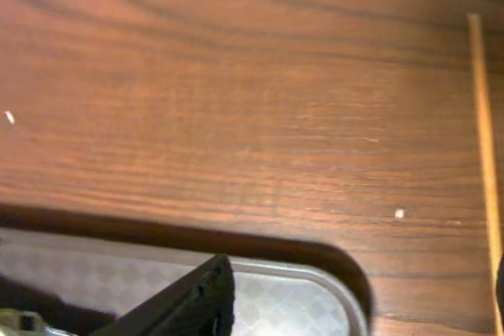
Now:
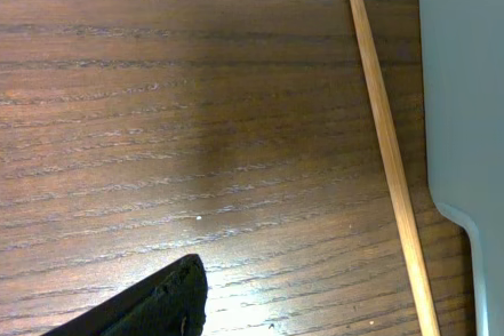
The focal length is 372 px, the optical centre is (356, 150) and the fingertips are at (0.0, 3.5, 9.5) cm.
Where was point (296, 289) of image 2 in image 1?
[419, 192]
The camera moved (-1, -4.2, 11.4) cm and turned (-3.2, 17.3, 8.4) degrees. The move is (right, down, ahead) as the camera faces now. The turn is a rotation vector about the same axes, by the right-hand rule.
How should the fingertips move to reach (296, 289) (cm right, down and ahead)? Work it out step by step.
Same point in image 1: (419, 192)
Lens distortion: small
Corrected for the turn = (419, 192) rotated by (3.2, -17.3, -8.4) degrees = (310, 169)
Shift in y = 169 - 289 = -120 px
Pixels from centre = 169 - 150 = 19 px
Depth = (focal length * move down - pixels from centre * move ahead) / shift = (372 * (-4.2) - 19 * 11.4) / (-120) = (-1562.4 - 216.6) / (-120) = -1779 / (-120) = 14.8 cm
Right of the camera = (x - centre x) * depth / focal length = (296 - 356) * 14.8 / 372 = -2.4 cm
Down from the camera = (y - centre y) * depth / focal length = (289 - 150) * 14.8 / 372 = 5.5 cm
From the fingertips = (right, down, depth) - fingertips = (-2.4, 5.5, 14.8) - (0.0, 3.5, 9.5) = (-2.4, 2.0, 5.3) cm
Would the fingertips close on that exact spot? no
